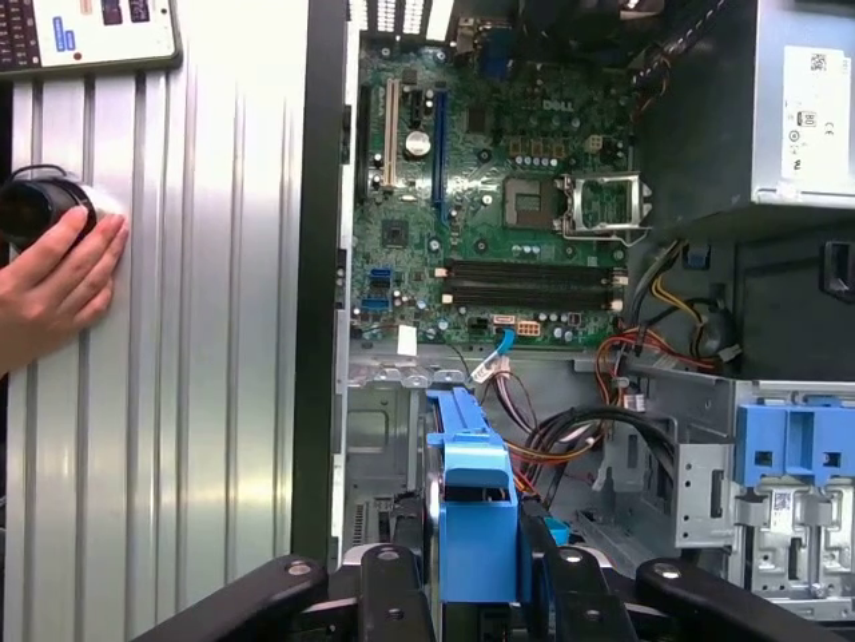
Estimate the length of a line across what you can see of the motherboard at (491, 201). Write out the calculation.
Actual span: about 23.7 cm
Opposite edges: (485, 340), (499, 61)
Apparent span = sqrt((499 - 485)^2 + (340 - 61)^2) = 279 px
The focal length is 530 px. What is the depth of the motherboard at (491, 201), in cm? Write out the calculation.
Distance from the camera = focal length * actual span / apparent span = 530 * 23.7 / 279 = 45.0 cm
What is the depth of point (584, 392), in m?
0.47
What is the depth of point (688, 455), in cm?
31.1
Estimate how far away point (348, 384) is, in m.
0.30
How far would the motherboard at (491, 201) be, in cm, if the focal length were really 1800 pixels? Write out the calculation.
Distance from the camera = focal length * actual span / apparent span = 1800 * 23.7 / 279 = 152.9 cm
